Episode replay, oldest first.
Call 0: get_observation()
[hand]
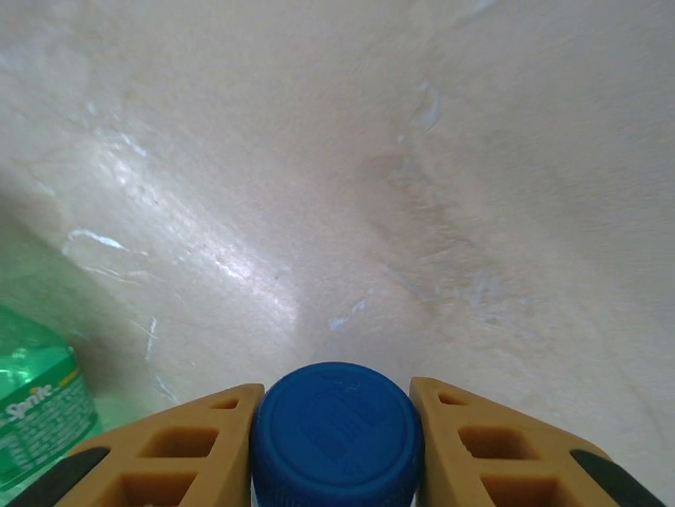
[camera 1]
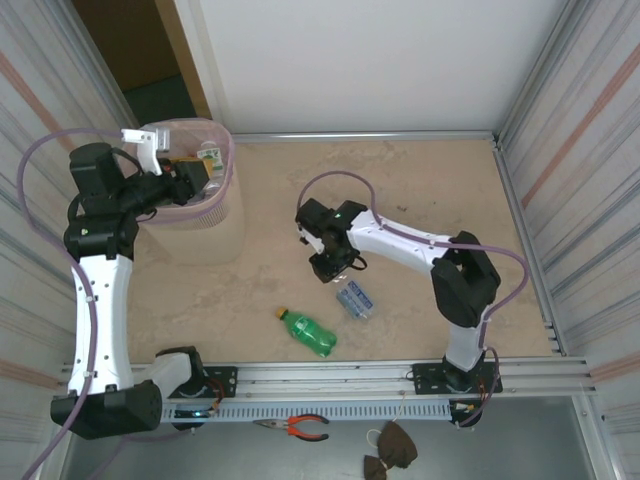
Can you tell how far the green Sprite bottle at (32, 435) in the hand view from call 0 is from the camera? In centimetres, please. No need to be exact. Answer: roughly 14 centimetres
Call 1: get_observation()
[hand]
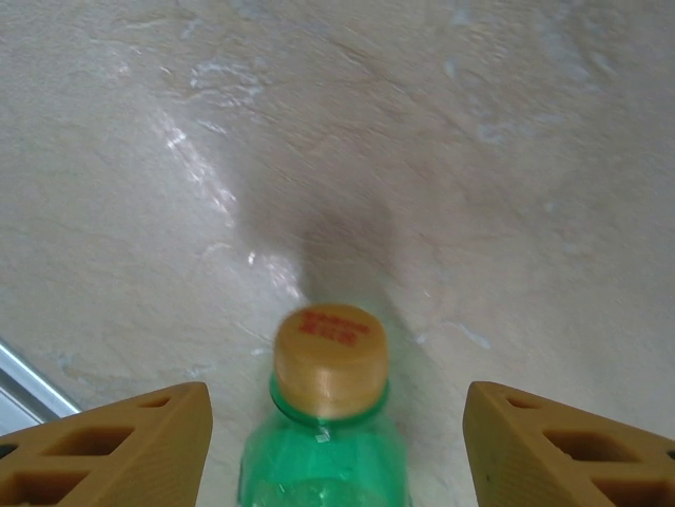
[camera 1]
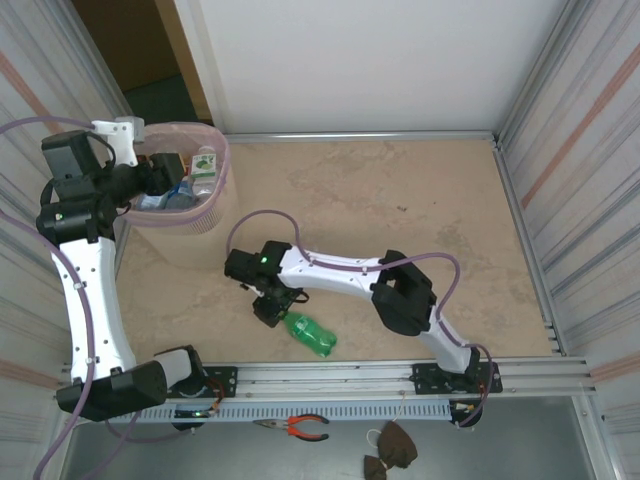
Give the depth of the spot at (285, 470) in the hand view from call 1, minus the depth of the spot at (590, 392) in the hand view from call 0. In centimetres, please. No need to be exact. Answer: -6 centimetres
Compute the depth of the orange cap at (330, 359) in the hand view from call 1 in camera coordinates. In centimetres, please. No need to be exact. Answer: roughly 10 centimetres
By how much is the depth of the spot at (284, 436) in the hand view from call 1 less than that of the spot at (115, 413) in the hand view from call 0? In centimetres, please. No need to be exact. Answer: 8 centimetres
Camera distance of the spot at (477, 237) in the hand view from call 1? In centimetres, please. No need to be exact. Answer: roughly 13 centimetres
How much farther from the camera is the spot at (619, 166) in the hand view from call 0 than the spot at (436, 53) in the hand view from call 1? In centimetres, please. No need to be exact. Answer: 3 centimetres
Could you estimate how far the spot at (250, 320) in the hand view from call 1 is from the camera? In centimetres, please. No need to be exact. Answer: roughly 14 centimetres
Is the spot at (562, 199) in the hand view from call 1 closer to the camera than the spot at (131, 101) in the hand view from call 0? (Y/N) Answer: Y
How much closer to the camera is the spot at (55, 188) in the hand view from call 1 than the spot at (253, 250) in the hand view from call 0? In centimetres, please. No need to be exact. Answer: 3 centimetres
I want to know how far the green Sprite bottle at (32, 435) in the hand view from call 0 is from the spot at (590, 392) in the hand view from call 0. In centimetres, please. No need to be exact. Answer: roughly 22 centimetres
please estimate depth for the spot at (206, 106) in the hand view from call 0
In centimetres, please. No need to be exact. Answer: roughly 14 centimetres
